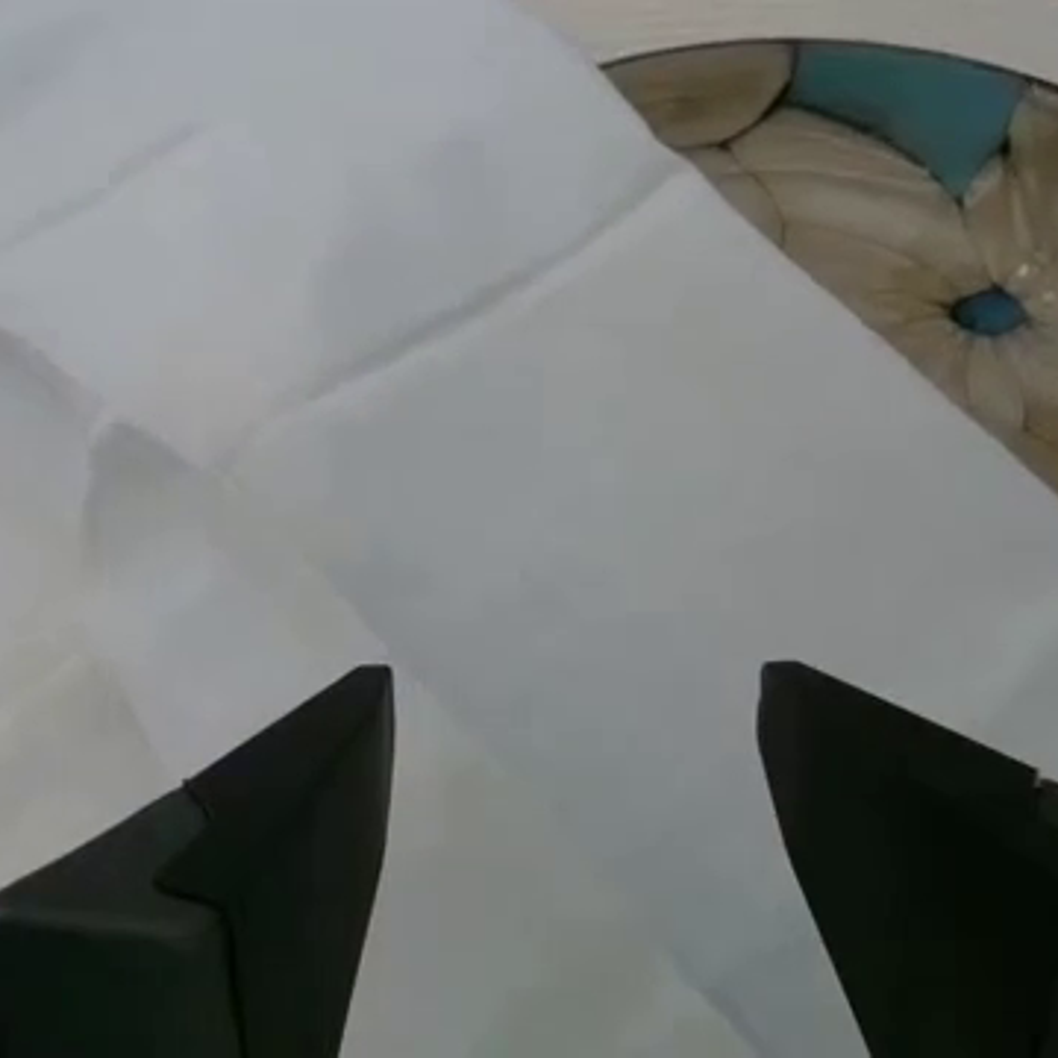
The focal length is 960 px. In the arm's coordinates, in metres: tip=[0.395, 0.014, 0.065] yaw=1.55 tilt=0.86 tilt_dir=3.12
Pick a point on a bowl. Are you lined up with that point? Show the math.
Bowl: pixel (1015, 268)
Going straight down, the gripper lands at: (555, 821)
Gap right in the picture ~ 0.108 m
Gap up in the picture ~ 0.119 m
Picture right, in the arm's axes = (cos(yaw), sin(yaw)) = (cos(1.55), sin(1.55)) = (0.021, 1.000)
Picture up, in the arm's axes = (-sin(yaw), cos(yaw)) = (-1.000, 0.021)
Move = gap right * picture right + gap up * picture up = 0.108 * (0.021, 1.000) + 0.119 * (-1.000, 0.021) = (-0.117, 0.110) m
New position = tip + move = (0.395, 0.014) + (-0.117, 0.110) = (0.278, 0.124) m
Length of the move = sqrt((-0.117)**2 + 0.110**2) = 0.161 m
Lined up (within 0.02 m)? 0.161 >= 0.02, so no
